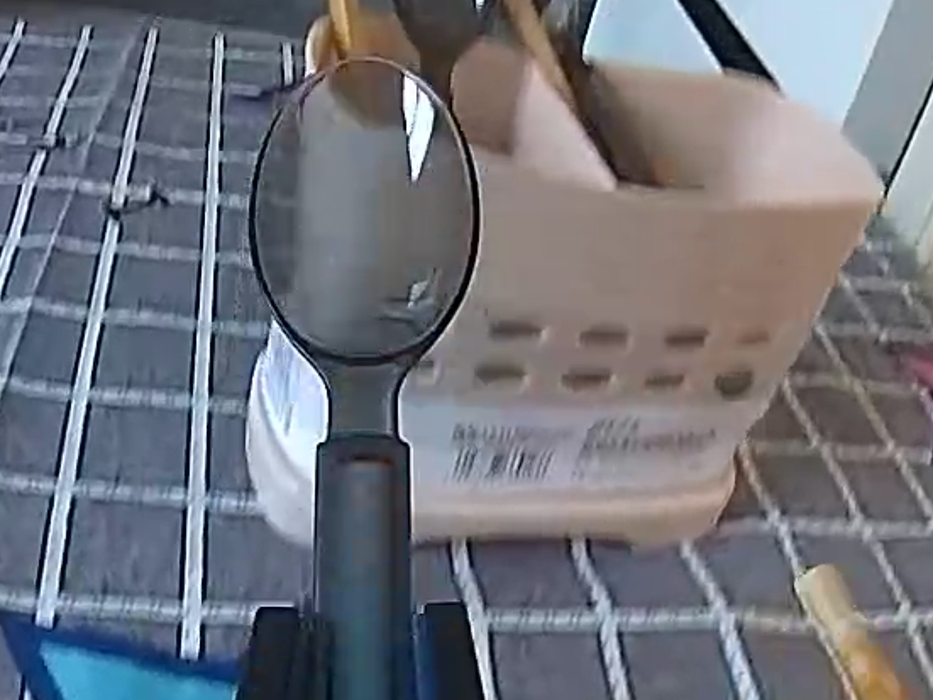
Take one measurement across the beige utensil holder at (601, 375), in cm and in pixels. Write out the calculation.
True span ≈ 14.2 cm
Edges: (600, 534), (678, 73)
Apparent span = √((678 − 600)² + (534 − 73)²) = 468 px
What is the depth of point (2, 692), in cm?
24.1
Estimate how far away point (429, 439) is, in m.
0.281
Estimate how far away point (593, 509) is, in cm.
30.5
